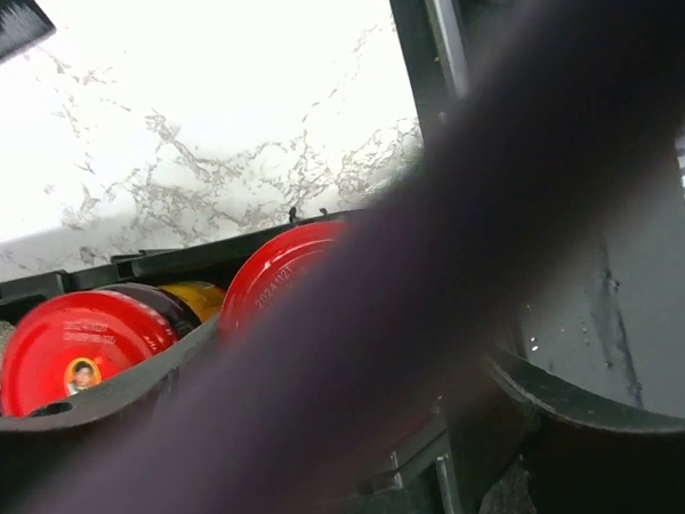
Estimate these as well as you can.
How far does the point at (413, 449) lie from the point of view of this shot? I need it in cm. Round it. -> 21
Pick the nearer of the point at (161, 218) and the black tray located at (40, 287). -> black tray located at (40, 287)
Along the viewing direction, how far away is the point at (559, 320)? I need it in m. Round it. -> 0.27
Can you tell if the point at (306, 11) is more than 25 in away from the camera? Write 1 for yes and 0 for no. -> 0
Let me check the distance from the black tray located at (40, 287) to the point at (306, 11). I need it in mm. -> 215
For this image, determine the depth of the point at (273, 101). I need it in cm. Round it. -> 28
